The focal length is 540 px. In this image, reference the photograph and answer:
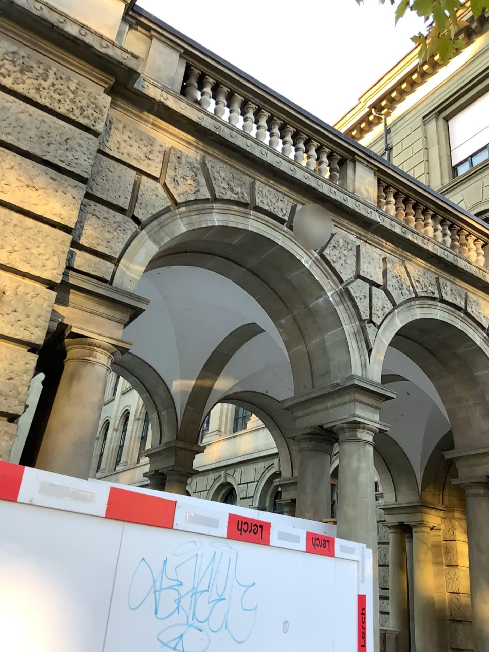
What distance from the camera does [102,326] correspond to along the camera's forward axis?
4352mm

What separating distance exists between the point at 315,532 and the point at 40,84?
4305mm

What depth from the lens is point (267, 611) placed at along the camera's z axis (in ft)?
11.9

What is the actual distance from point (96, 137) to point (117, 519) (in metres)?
3.37

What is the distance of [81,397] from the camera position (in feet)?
13.7

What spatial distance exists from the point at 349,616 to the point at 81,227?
396 centimetres

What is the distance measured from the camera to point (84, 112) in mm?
4730

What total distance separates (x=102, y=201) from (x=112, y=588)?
10.4 feet

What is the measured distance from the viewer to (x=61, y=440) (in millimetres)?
3986

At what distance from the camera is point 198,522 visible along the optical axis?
10.5ft

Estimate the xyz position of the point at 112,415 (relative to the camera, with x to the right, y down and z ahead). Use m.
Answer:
(-1.04, 0.76, 4.29)

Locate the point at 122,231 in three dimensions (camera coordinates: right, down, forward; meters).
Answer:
(-1.08, -0.78, 4.80)

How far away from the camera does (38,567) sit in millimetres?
2344

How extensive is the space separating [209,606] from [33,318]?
2.25 m

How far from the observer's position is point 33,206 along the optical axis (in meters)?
4.13

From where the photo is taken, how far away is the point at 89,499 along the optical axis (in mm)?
2588

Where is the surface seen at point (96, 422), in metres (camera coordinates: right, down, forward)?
(-1.13, 0.80, 4.19)
